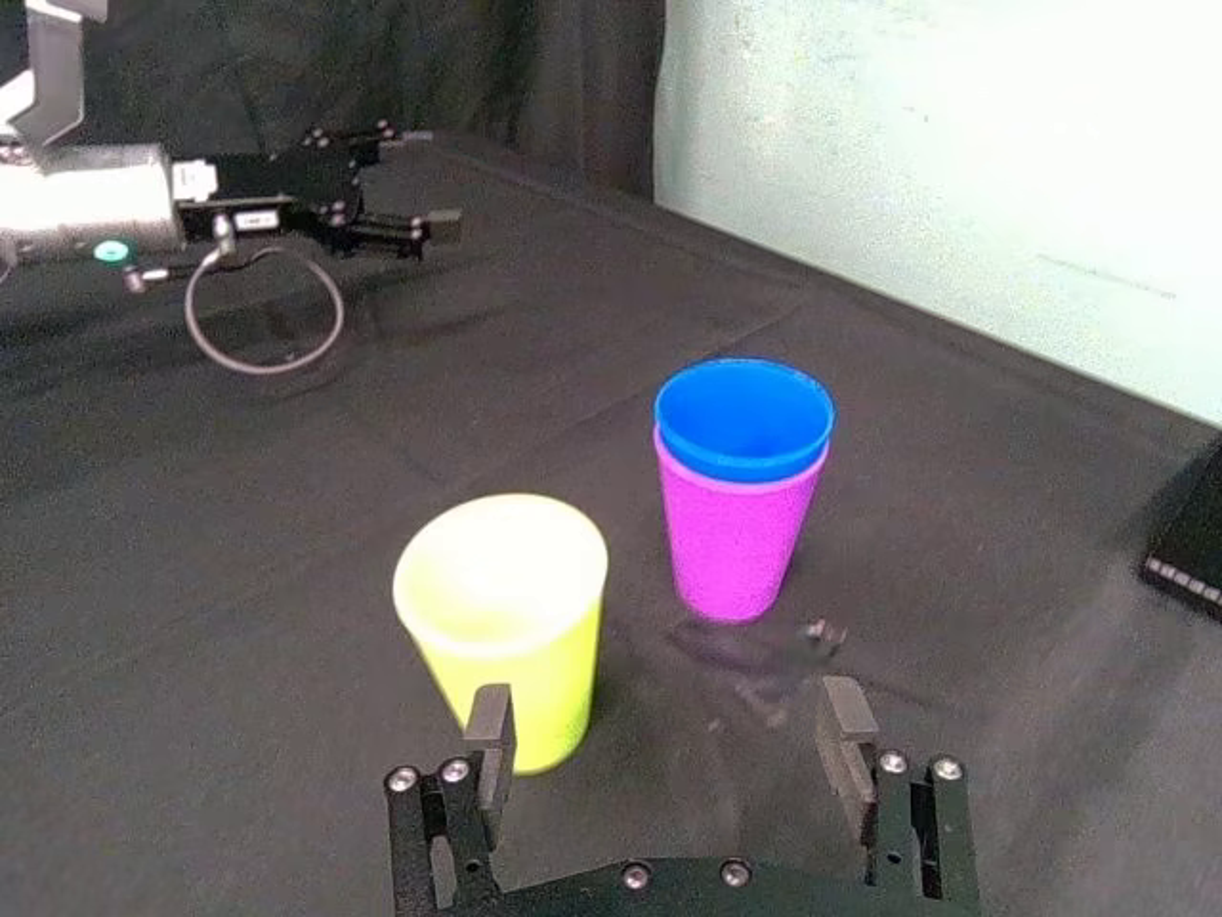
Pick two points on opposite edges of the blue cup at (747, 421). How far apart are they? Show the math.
Real size ≈ 6.3 cm
Endpoints: (657, 421), (833, 421)
Size in pixels = 833 − 657 = 176 px
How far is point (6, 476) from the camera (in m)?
0.40
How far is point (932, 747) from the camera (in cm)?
26.6
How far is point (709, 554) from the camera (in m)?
0.28
